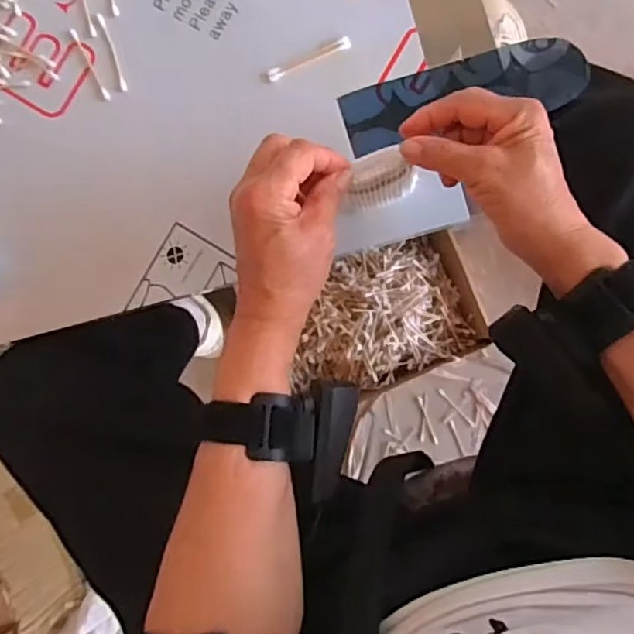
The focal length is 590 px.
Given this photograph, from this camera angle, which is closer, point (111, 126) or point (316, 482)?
point (316, 482)

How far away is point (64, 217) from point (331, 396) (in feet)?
0.998

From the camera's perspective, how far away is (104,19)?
47.7cm

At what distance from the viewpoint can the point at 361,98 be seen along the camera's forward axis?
0.452 meters

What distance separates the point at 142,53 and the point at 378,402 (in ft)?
1.991

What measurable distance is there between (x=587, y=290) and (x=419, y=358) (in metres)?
0.532

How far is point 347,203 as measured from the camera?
1.476 feet

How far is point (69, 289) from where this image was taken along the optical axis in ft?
1.783

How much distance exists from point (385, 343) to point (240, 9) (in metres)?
0.503

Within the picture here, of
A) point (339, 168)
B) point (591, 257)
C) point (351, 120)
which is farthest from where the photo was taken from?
point (351, 120)

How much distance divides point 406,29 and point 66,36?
0.291 meters

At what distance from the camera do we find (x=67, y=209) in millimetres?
519

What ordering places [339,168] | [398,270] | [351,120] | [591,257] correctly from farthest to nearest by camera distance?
[398,270] > [351,120] > [339,168] > [591,257]

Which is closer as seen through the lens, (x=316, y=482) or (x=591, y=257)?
(x=591, y=257)

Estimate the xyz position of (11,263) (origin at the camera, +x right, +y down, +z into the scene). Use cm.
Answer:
(-26.8, -5.1, 53.5)

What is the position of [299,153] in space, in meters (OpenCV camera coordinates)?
(-0.010, -0.099, 0.344)

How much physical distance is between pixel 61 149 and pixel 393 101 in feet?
0.941

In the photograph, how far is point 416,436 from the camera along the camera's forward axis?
0.907m

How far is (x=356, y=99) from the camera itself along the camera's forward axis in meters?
0.453

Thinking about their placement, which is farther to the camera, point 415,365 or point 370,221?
point 415,365

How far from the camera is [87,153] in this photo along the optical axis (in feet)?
1.643

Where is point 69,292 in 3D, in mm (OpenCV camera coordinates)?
(-220, -27, 544)

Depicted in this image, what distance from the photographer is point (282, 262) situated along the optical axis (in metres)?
0.344
